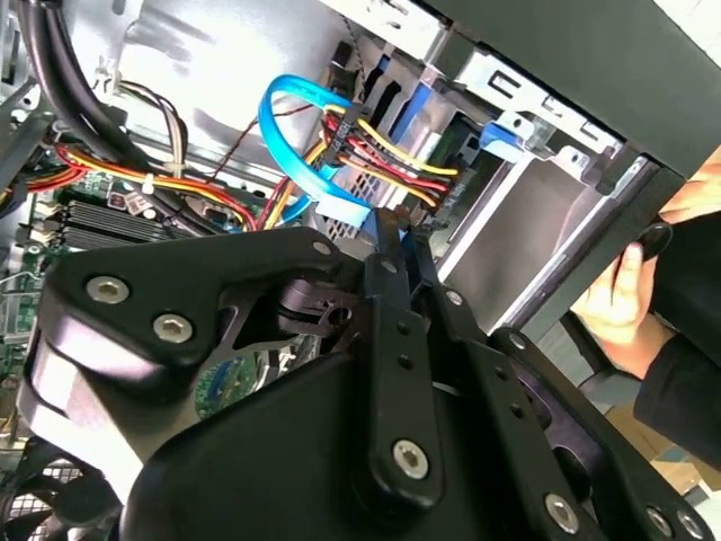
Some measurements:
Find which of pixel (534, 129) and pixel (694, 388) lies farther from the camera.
Pixel (694, 388).
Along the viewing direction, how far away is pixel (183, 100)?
Roughly 28.0 cm.
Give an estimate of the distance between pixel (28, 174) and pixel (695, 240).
Roughly 61.7 cm.
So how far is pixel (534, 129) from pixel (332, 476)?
Roughly 15.7 cm.
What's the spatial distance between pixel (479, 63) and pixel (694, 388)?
Roughly 56.2 cm.
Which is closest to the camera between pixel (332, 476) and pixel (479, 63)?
Pixel (332, 476).
